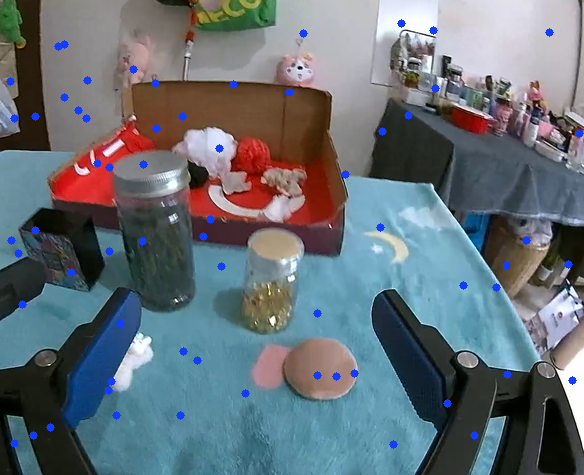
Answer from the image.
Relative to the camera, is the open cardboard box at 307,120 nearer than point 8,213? no
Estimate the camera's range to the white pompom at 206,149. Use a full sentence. The depth of the white pompom at 206,149 is 442 millimeters.
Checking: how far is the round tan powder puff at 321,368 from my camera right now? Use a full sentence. The camera is separated from the round tan powder puff at 321,368 by 218 millimeters.
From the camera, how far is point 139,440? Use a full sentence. The distance between the lens and point 139,440 is 156 millimeters.
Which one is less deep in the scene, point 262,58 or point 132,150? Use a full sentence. Depth-wise, of point 262,58 and point 132,150, the nearer is point 132,150.
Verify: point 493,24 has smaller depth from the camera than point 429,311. no
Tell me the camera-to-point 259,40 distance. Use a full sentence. From where the picture was taken, point 259,40 is about 1169 millimeters away.
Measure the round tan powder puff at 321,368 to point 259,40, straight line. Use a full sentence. The distance separating the round tan powder puff at 321,368 and point 259,40 is roughly 1347 millimeters.
